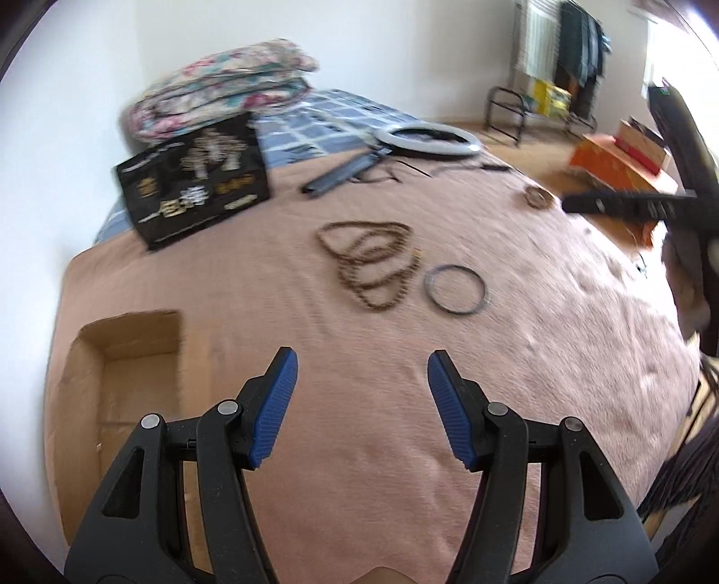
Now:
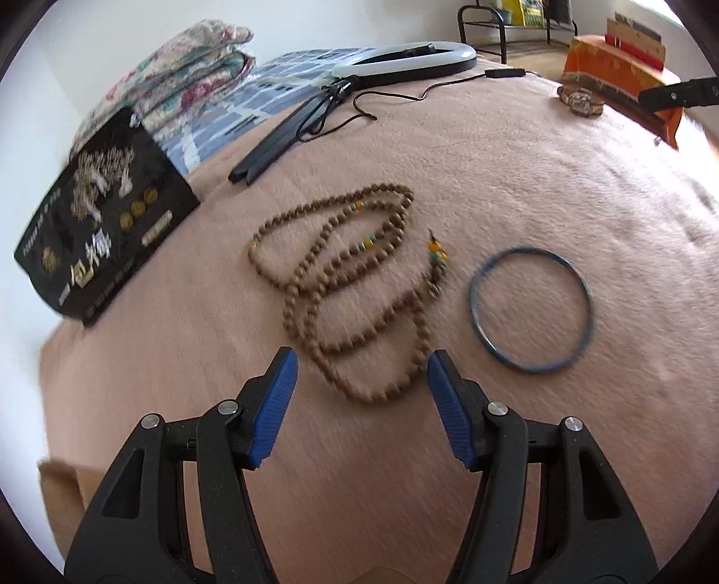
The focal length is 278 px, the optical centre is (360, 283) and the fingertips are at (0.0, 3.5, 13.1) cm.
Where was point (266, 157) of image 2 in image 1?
[328, 185]
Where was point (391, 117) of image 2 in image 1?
[409, 183]
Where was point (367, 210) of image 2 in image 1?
[386, 232]
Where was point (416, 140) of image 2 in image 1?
[420, 202]
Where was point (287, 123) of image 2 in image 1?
[344, 167]
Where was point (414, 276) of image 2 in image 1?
[404, 265]
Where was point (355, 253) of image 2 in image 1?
[377, 250]
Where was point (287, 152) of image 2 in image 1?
[341, 186]
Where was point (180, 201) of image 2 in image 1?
[263, 191]
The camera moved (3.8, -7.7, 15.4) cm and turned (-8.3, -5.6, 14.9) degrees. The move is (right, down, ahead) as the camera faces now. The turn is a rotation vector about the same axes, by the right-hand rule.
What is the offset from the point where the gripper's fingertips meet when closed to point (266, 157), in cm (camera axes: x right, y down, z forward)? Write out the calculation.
Same point in image 1: (328, 185)
Lens distortion: too large to triangulate
Estimated depth ≈ 25.3 cm
Right of the camera ≈ -9.7 cm
Down from the camera ≈ -12.9 cm
From the fingertips = (right, down, depth) - fingertips = (-9.7, -12.9, 25.3) - (0.0, 3.5, 13.1) = (-9.7, -16.4, 12.2) cm
Is that point where the fingertips would close? no
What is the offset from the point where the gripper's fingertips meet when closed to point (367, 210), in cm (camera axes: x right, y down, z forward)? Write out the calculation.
Same point in image 1: (386, 232)
Lens distortion: too large to triangulate
Estimated depth ≈ 18.2 cm
Right of the camera = (x - centre x) × depth / focal length = (367 - 360) × 18.2 / 278 = 0.5 cm
Down from the camera = (y - centre y) × depth / focal length = (210 - 283) × 18.2 / 278 = -4.8 cm
From the fingertips = (right, down, depth) - fingertips = (0.5, -4.8, 18.2) - (0.0, 3.5, 13.1) = (0.5, -8.3, 5.1) cm
Is that point where the fingertips would close? no
